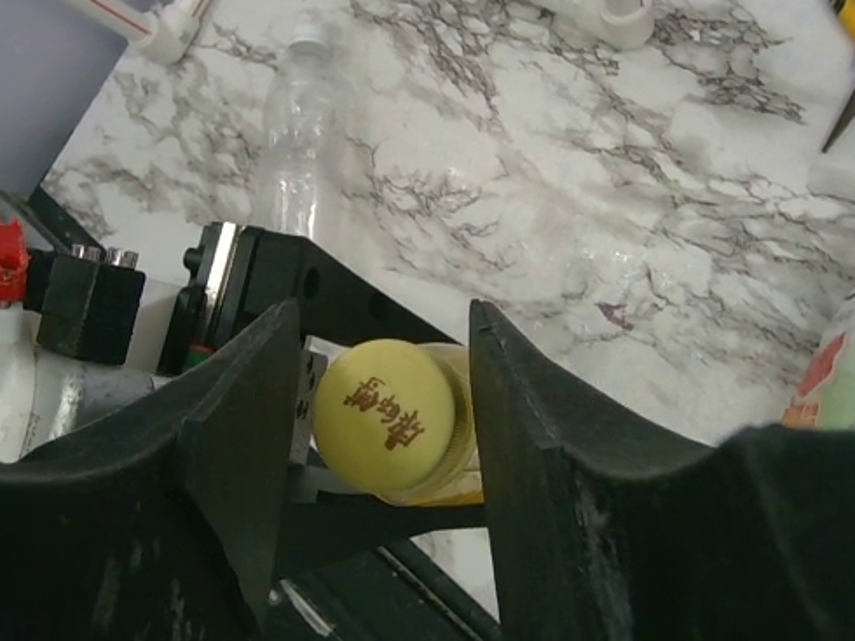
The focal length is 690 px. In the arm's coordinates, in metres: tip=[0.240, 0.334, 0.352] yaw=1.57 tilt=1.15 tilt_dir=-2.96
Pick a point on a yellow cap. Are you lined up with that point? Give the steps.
Yellow cap: pixel (386, 411)
Spot straight below the gripper: (596, 372)
Error right in the image ≈ 0.007 m, ignoring height (the point only appears left of the landing spot because of the viewpoint)
Error up in the image ≈ -0.020 m
Image right, in the arm's axes = (cos(yaw), sin(yaw)) = (cos(1.57), sin(1.57)) = (0.001, 1.000)
Image up, in the arm's axes = (-sin(yaw), cos(yaw)) = (-1.000, 0.001)
Move = error right * image right + error up * image up = 0.007 * (0.001, 1.000) + (-0.020) * (-1.000, 0.001) = (0.020, 0.007) m
Target = tip + move = (0.240, 0.334) + (0.020, 0.007) = (0.260, 0.341) m
Distance to move = sqrt(0.020^2 + 0.007^2) = 0.021 m
Lined up (within 0.02 m)? 0.021 >= 0.02, so no
